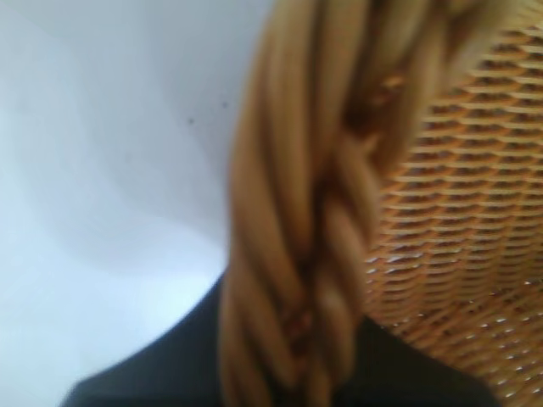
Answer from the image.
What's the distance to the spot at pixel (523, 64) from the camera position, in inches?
Around 6.5in.
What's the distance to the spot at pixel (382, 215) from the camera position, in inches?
Around 7.1in.
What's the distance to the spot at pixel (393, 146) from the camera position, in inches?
Around 6.6in.
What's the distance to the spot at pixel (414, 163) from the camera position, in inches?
Around 6.8in.
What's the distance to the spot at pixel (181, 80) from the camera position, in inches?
Around 5.6in.
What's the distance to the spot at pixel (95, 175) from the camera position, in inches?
Around 5.9in.
